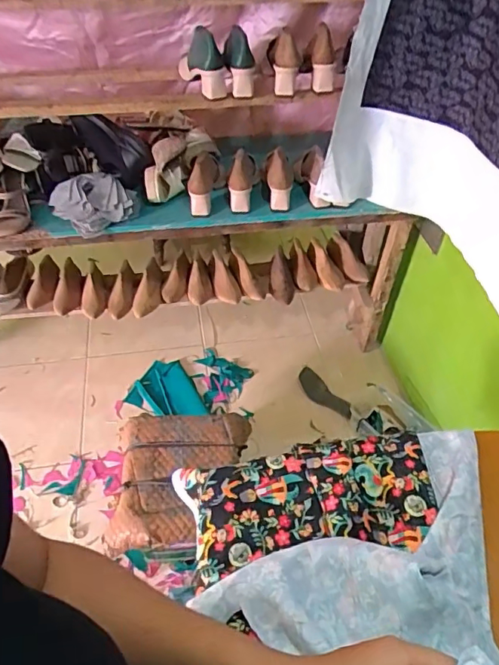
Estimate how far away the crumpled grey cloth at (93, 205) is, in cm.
121.9
